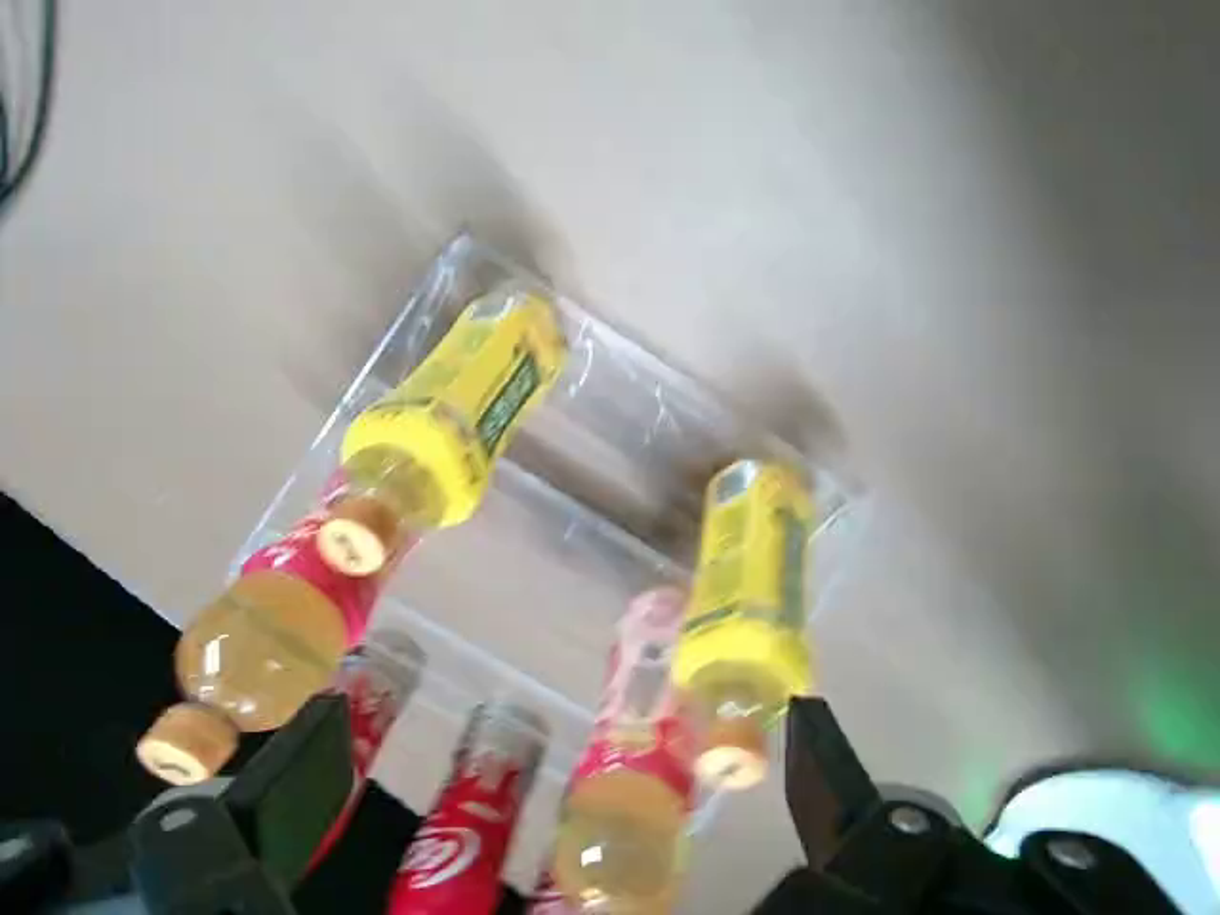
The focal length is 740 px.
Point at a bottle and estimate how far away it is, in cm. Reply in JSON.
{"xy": [744, 649], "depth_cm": 35.4}
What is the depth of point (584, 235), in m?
0.438
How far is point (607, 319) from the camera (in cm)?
46.4
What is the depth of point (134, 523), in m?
0.696
